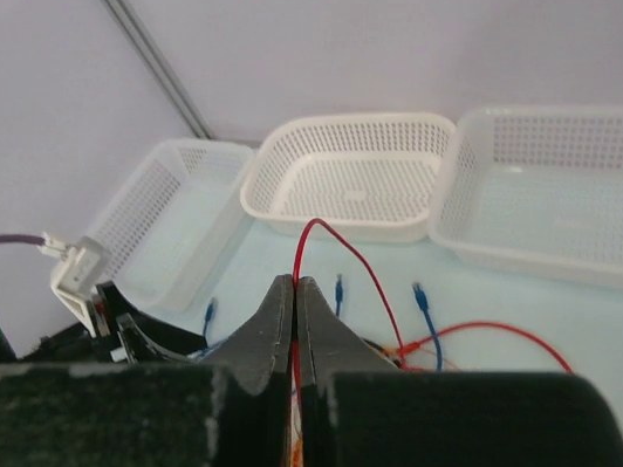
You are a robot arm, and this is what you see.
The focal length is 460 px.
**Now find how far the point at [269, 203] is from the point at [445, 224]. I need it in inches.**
13.6 inches.

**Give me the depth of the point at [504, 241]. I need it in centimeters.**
67.5 centimeters.

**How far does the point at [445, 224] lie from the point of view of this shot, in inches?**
25.1 inches.

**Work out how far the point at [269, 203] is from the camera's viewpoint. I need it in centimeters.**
85.6 centimeters.

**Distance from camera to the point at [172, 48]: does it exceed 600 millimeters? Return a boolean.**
True

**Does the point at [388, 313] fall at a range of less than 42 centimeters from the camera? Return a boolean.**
False

